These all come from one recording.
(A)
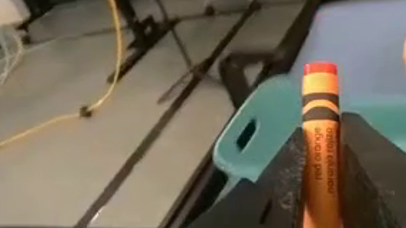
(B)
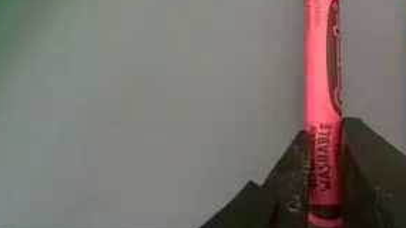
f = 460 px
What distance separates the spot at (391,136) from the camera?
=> I'd estimate 12 cm.
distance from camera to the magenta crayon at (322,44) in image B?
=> Roughly 10 cm from the viewpoint.
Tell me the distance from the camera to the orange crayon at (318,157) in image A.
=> I'd say 9 cm.
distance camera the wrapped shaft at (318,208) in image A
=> Around 9 cm.
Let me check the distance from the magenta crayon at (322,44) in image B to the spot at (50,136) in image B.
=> 7 cm
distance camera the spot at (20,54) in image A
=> The camera is 406 cm from the spot at (20,54) in image A.
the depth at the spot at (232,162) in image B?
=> Depth: 12 cm.
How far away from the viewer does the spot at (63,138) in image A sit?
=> Around 248 cm.
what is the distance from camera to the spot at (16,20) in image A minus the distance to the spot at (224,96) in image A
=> The gap is 236 cm.
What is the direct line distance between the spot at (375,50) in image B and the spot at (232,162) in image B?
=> Around 5 cm, point to point.
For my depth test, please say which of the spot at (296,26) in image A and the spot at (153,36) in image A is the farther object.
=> It's the spot at (153,36) in image A.
